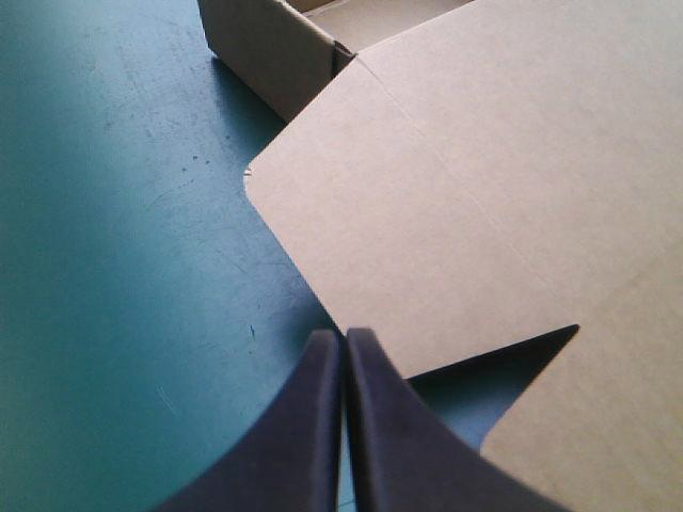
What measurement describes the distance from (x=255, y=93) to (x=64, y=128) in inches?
5.70

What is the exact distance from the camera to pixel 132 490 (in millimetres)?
245

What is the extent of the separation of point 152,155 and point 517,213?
0.265 meters

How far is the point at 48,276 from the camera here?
31.6 centimetres

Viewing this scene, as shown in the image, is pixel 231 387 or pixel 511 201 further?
pixel 231 387

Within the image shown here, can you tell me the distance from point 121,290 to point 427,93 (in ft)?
0.675

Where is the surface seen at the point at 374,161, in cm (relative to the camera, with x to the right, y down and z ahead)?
(1.7, -3.2, 24.6)

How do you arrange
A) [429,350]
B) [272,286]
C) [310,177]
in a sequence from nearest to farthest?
[429,350], [310,177], [272,286]

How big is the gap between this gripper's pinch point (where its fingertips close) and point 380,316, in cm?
9.8

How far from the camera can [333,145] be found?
25.2 centimetres

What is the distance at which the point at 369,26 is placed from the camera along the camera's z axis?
483 mm

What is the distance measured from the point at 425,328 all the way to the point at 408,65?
0.132 metres

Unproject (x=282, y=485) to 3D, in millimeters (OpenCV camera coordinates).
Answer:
(-7, 30, 63)

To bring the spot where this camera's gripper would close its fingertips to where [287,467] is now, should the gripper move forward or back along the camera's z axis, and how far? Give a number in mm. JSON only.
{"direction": "back", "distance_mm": 53}

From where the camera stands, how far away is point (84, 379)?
10.92 inches

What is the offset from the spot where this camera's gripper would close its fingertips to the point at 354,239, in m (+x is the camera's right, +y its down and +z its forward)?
(0.006, -0.027, 0.112)

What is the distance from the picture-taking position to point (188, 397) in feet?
0.891

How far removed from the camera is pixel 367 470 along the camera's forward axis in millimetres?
70

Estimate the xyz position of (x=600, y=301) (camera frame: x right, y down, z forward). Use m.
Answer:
(0.104, 0.028, 0.212)

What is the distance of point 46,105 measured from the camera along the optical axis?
415 millimetres

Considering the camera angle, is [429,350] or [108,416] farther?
[108,416]

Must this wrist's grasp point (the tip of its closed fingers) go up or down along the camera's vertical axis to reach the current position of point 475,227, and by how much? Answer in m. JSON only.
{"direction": "up", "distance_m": 0.032}

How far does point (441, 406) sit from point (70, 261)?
0.761 feet

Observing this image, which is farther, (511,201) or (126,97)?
(126,97)

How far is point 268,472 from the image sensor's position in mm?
67

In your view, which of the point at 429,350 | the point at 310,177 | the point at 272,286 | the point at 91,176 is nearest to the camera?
the point at 429,350

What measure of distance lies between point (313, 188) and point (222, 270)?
0.105 m
